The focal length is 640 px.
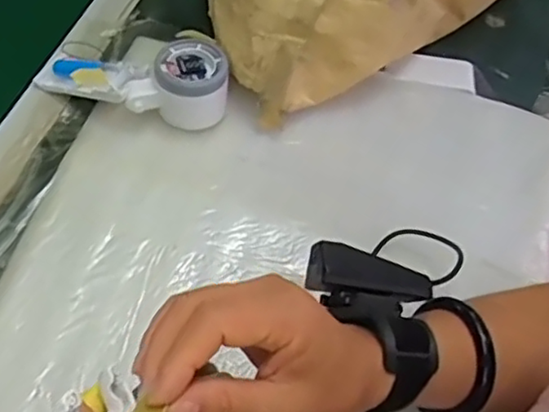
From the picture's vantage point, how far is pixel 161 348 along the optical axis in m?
0.278

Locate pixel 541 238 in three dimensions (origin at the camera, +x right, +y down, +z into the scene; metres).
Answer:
(0.208, 0.025, 0.514)

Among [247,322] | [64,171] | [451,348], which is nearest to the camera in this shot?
[247,322]

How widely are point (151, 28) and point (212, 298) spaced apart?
1.213 ft

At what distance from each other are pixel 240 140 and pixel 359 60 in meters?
0.117

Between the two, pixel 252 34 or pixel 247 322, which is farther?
pixel 252 34

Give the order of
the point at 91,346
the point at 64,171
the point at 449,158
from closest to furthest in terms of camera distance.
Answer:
the point at 91,346
the point at 64,171
the point at 449,158

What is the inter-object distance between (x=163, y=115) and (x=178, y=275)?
5.65 inches

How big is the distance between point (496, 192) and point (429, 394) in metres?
0.211

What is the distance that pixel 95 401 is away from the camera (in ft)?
0.960

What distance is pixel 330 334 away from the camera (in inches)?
11.91

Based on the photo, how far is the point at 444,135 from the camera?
1.811 ft

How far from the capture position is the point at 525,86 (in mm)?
610

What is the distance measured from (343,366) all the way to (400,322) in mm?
52

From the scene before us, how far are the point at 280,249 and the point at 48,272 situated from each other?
0.538ft

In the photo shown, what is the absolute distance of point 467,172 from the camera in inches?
21.08

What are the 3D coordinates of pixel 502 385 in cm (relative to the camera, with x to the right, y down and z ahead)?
(13.8, 10.9, 40.4)

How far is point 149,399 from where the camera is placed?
275mm

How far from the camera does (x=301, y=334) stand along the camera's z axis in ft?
0.953

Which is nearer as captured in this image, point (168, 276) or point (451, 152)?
point (168, 276)

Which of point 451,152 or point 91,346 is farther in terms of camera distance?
point 451,152

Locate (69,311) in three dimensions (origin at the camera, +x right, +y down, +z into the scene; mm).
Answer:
(-138, 71, 430)

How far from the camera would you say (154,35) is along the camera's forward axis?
58.6 centimetres
